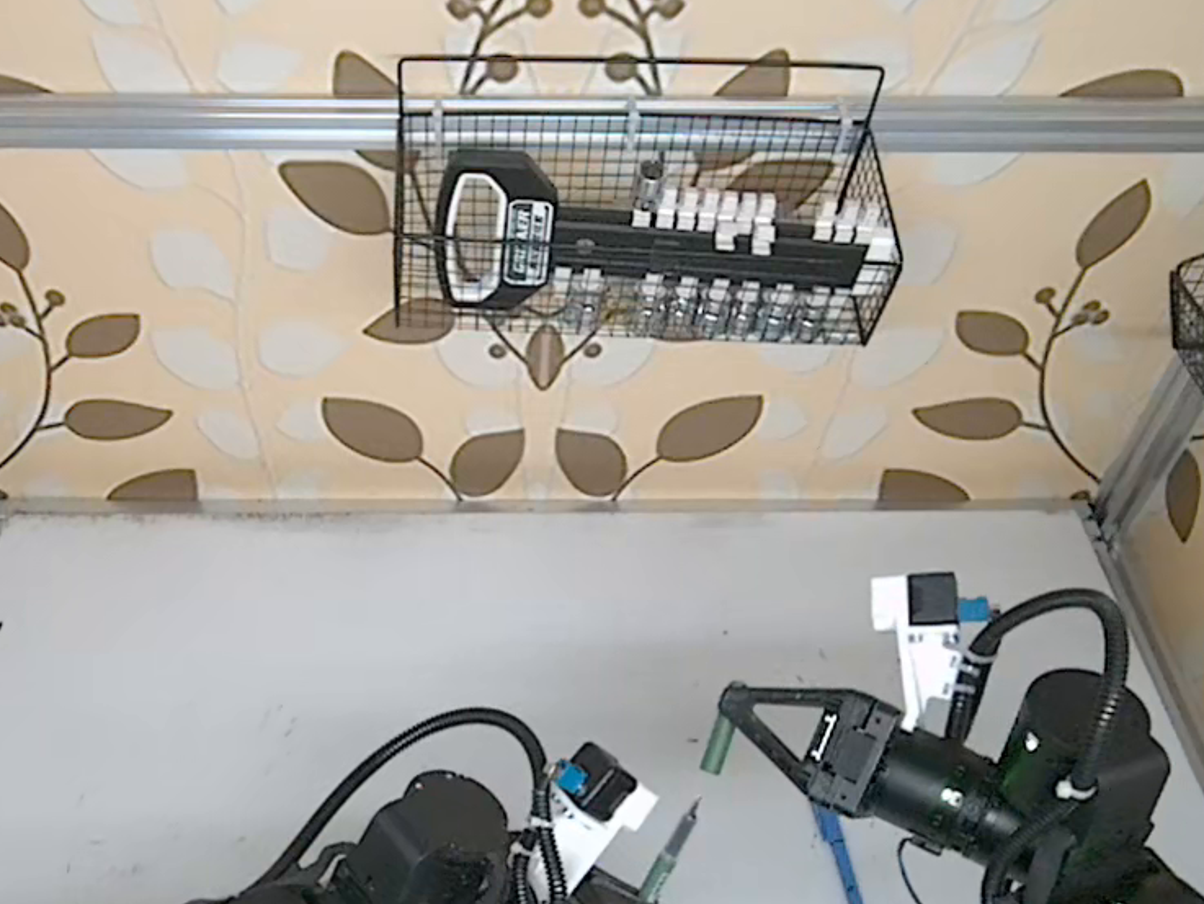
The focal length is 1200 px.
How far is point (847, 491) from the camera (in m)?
1.244
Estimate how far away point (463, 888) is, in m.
0.603
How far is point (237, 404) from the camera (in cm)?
116.3
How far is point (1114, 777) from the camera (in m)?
0.557
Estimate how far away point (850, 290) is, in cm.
86.6
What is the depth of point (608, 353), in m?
1.123
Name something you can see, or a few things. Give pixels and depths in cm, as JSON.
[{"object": "back wire basket", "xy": [647, 236], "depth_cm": 84.0}, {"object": "black tool with sockets", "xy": [693, 259], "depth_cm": 84.3}]
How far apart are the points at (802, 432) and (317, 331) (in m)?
0.482
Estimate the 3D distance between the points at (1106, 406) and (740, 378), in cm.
36.0
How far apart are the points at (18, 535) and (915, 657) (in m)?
0.903
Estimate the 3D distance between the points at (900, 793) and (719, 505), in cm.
62.2
